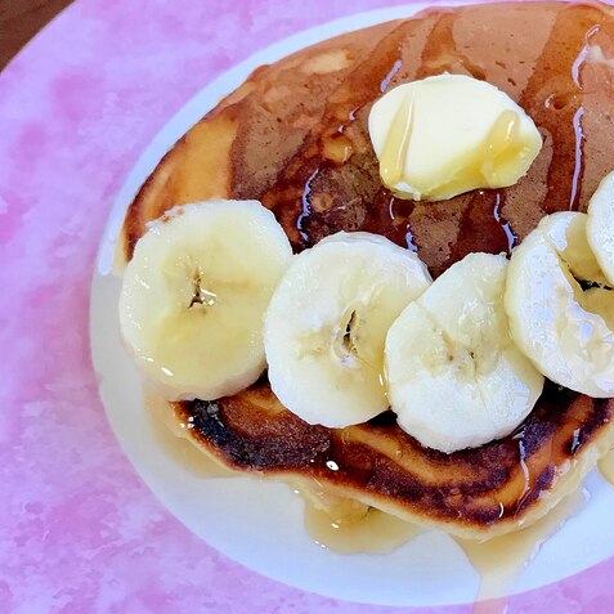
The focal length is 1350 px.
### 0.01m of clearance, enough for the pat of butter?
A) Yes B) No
B

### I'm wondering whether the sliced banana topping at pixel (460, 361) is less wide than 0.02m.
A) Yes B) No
B

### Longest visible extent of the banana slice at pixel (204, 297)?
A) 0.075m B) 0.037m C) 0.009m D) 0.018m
B

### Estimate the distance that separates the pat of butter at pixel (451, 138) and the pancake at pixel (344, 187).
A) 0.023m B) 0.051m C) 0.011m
A

